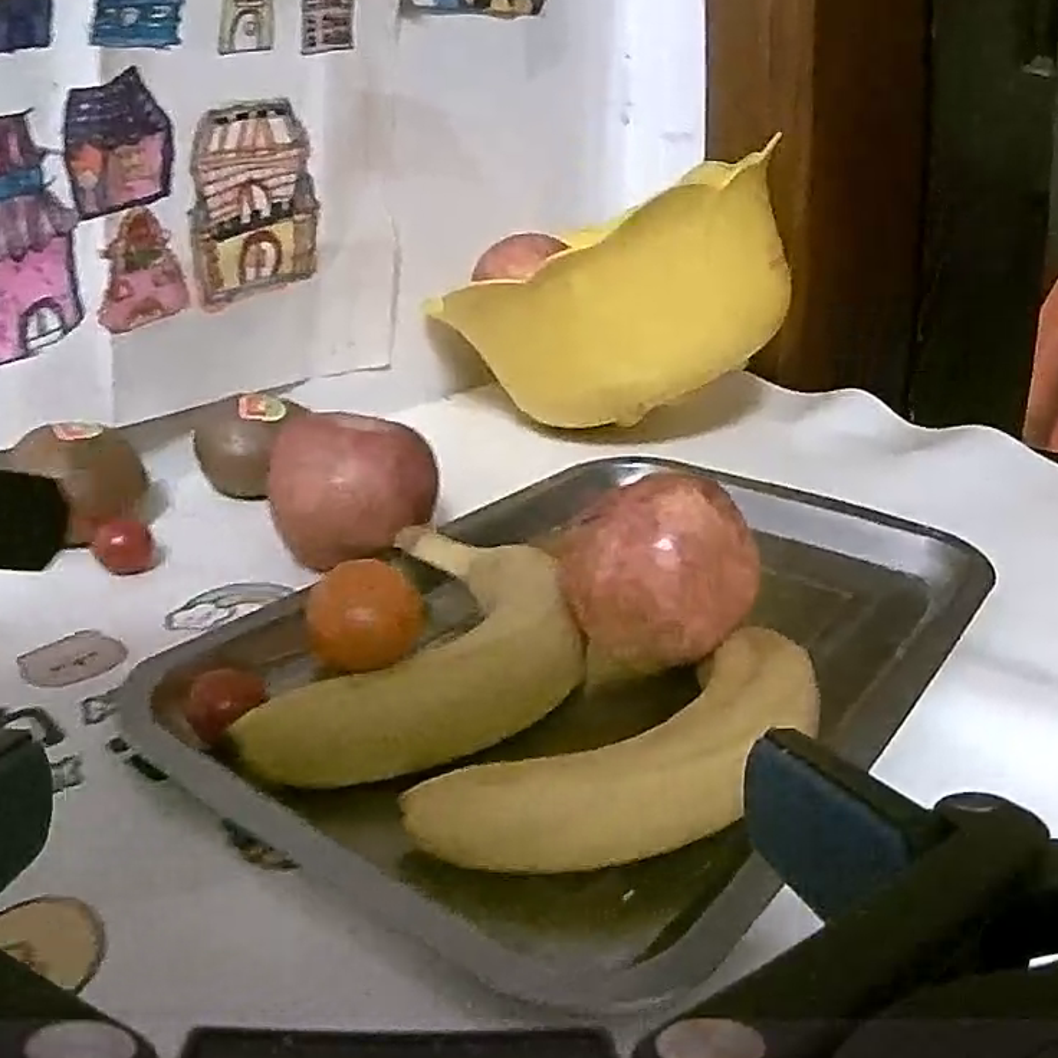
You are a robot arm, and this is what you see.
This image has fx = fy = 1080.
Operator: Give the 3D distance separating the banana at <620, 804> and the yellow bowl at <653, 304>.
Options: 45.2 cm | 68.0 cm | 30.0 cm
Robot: 30.0 cm
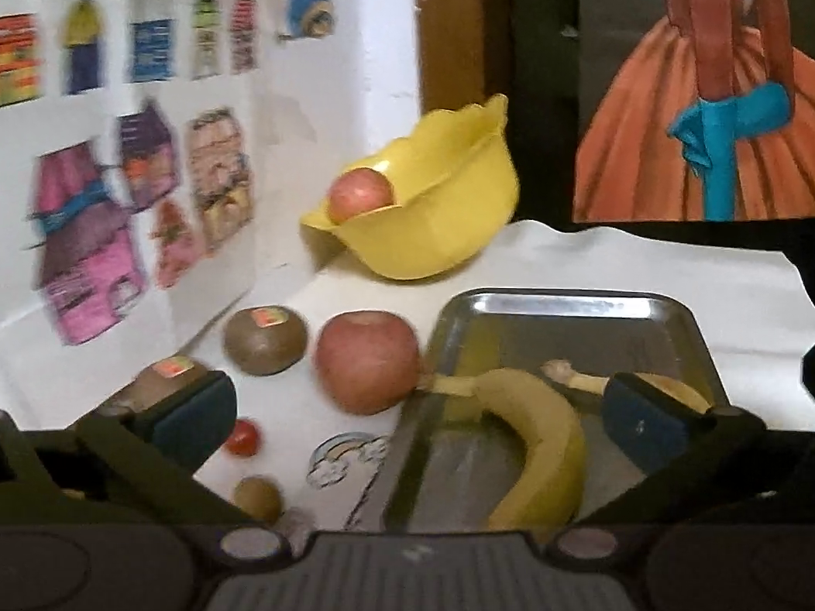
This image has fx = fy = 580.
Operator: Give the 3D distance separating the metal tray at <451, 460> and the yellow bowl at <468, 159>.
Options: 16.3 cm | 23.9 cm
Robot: 23.9 cm
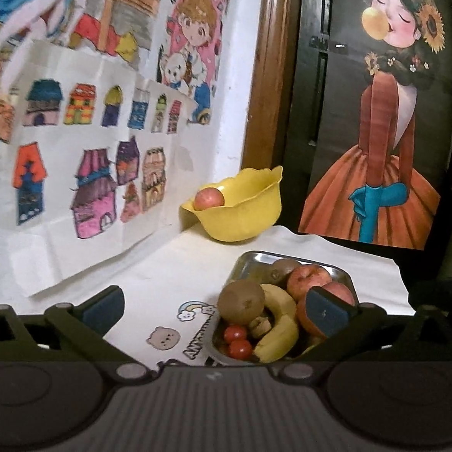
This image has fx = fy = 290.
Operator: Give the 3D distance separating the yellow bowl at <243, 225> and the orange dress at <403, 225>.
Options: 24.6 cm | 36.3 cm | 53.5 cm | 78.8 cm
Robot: 78.8 cm
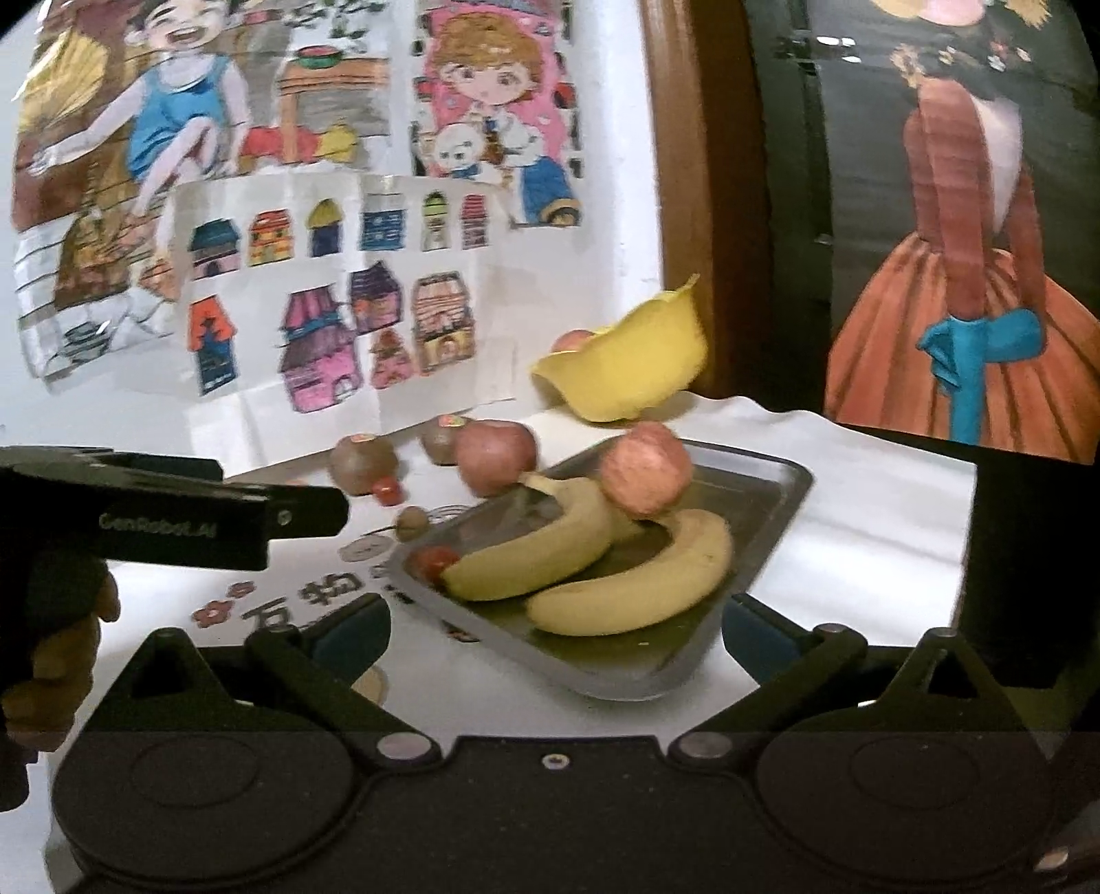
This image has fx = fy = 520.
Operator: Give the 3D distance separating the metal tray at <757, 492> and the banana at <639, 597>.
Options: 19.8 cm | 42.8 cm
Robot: 19.8 cm
